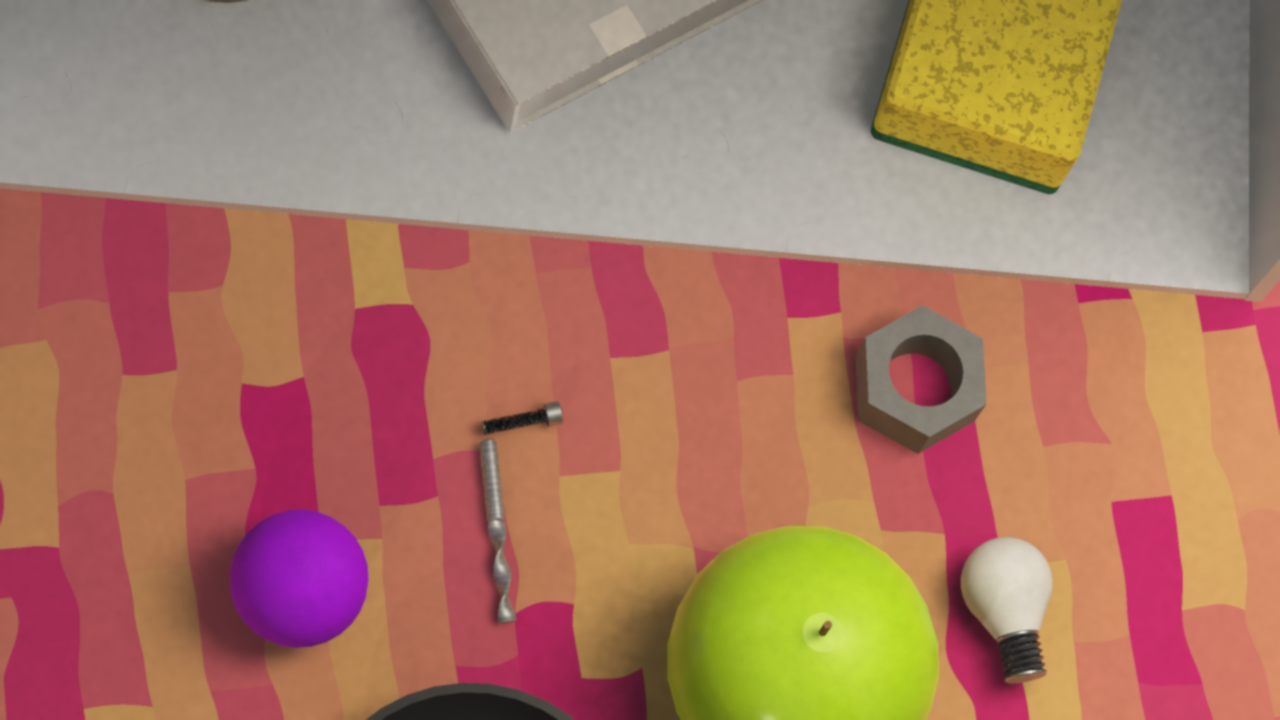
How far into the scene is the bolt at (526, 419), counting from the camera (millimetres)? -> 1131 millimeters.
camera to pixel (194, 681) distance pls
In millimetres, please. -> 1099 millimeters.
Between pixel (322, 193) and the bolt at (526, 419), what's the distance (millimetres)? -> 100 millimeters.
